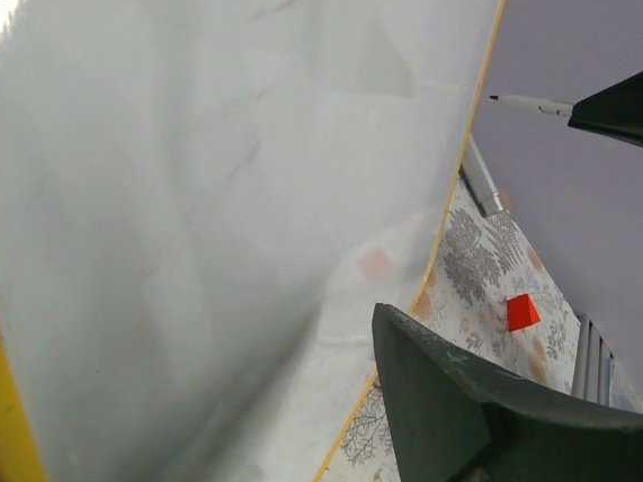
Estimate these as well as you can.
Of the surface at x=461, y=420 and the surface at x=565, y=332, the one with the larger depth is the surface at x=565, y=332.
The actual distance between the surface at x=461, y=420 and the surface at x=106, y=315 is close to 6.6 cm.
Seen from the camera, the surface at x=548, y=119 lies at a depth of 71.6 cm.
Relative to the surface at x=153, y=159, the surface at x=330, y=222 is further back by 8.1 cm.
